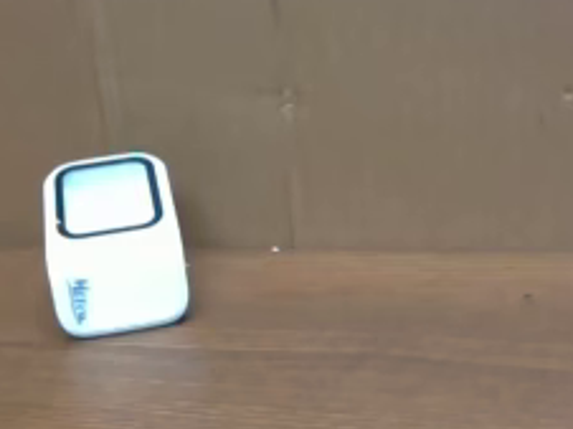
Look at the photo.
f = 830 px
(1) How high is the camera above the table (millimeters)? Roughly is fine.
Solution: about 255 mm
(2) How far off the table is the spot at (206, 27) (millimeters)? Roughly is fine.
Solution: about 172 mm
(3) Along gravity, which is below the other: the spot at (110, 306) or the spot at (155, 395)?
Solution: the spot at (155, 395)
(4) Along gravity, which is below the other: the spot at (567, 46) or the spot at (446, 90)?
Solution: the spot at (446, 90)
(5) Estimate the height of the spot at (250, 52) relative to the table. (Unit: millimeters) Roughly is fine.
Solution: about 152 mm
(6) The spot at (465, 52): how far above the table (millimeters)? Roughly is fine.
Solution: about 144 mm
